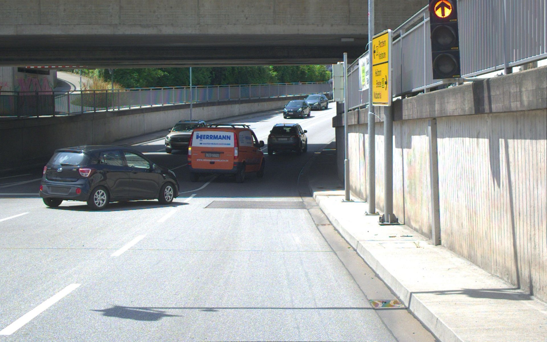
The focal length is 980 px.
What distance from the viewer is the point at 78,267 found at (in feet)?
40.9

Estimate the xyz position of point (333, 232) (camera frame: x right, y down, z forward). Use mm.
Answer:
(1128, 1182, 17877)

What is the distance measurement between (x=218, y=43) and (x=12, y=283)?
28445mm

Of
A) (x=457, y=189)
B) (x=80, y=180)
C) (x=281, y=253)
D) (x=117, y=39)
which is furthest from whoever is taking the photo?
(x=117, y=39)

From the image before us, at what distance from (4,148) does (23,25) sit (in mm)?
12837

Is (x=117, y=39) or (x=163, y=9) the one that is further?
(x=117, y=39)

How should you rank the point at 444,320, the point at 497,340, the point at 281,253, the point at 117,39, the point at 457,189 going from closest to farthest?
the point at 497,340
the point at 444,320
the point at 457,189
the point at 281,253
the point at 117,39

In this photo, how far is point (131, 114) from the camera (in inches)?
2406

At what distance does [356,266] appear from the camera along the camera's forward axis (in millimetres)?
12841

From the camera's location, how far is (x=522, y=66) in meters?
9.81

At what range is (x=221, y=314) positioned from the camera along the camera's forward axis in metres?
9.07

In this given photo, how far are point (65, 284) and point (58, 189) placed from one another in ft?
37.6

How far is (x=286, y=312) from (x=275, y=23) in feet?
77.0

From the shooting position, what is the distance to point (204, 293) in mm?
10440

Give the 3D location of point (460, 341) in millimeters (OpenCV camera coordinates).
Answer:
(1401, 1284, 7252)

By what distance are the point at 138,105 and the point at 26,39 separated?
96.1 feet

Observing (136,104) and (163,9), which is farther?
(136,104)

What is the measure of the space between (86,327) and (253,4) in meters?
24.4

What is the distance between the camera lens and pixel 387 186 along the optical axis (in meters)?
20.8

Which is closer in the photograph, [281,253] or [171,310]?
[171,310]

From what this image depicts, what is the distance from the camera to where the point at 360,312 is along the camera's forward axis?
30.3 ft

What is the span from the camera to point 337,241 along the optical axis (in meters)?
16.3

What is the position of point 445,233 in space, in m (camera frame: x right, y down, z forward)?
(2.42, 0.91, 13.60)
